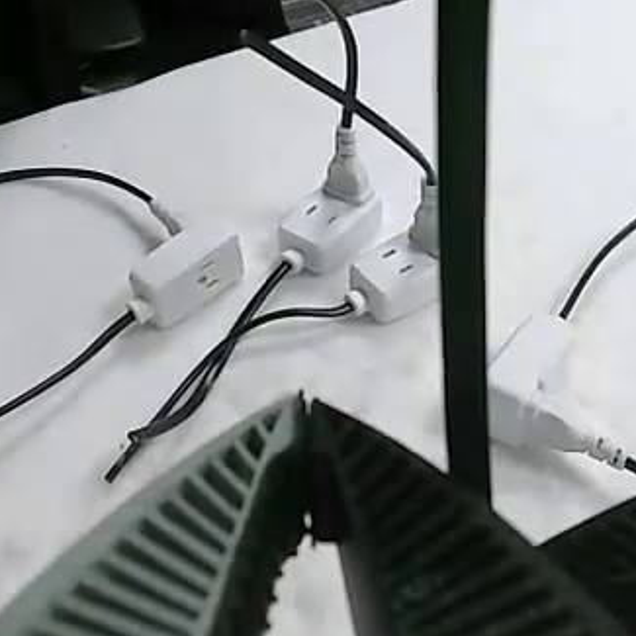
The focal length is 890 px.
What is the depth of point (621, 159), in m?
0.43
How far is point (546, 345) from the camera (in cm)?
32.7
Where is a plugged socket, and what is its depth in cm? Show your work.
Pixel: (396, 276)
Edges: (380, 245), (412, 310)
Apparent size = sqrt((412 - 380)**2 + (310 - 245)**2) = 72 px
True size ~ 3.0 cm
Depth = focal length * true size / apparent size = 890 * 3.0 / 72 = 37.1 cm
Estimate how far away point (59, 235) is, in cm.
38.1
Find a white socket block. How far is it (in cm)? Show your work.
Pixel: (192, 269)
Edges: (131, 309), (237, 238)
Apparent size = sqrt((237 - 131)**2 + (309 - 238)**2) = 128 px
True size ~ 5.0 cm
Depth = focal length * true size / apparent size = 890 * 5.0 / 128 = 34.8 cm
